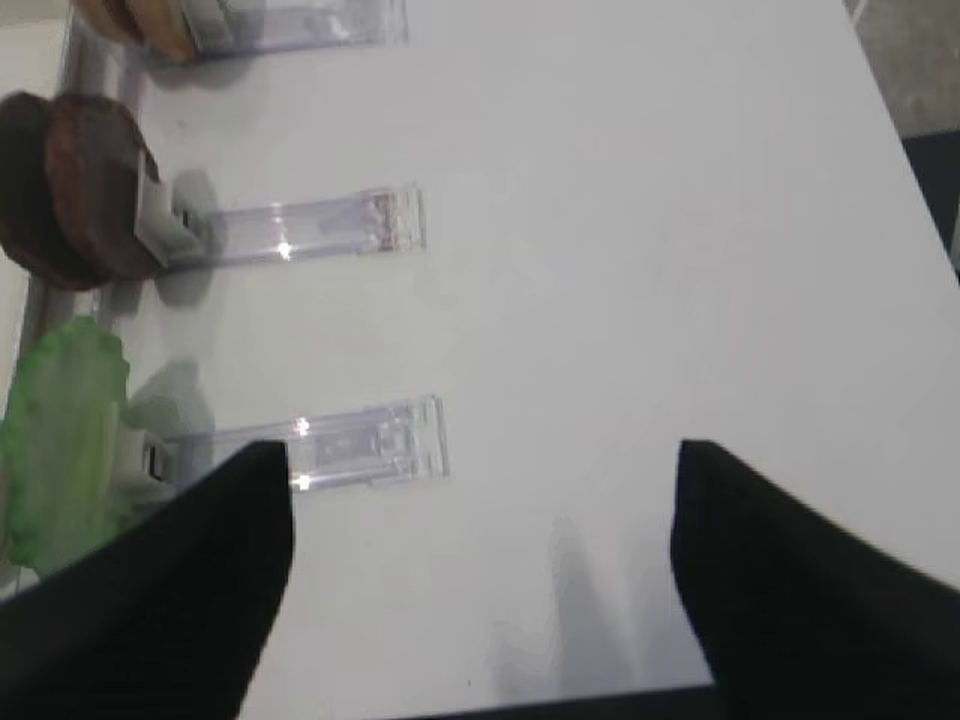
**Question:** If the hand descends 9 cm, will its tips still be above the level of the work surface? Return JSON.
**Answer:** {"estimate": true}

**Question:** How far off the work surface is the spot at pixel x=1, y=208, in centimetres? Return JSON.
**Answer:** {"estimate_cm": 8.3}

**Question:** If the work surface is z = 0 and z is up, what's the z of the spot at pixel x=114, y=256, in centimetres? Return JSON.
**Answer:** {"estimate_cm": 5.4}

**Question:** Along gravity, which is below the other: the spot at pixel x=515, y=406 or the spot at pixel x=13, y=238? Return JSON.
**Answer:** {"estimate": "spot at pixel x=515, y=406"}

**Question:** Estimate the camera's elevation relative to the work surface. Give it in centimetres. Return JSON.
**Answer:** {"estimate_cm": 34.2}

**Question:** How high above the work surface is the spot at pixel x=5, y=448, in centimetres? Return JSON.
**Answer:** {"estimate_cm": 11.3}

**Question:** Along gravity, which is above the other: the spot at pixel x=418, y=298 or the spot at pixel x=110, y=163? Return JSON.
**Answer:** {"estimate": "spot at pixel x=110, y=163"}

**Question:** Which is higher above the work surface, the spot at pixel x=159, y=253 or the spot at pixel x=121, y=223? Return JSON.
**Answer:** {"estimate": "spot at pixel x=121, y=223"}

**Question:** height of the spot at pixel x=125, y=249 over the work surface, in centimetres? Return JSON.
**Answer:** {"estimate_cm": 4.8}

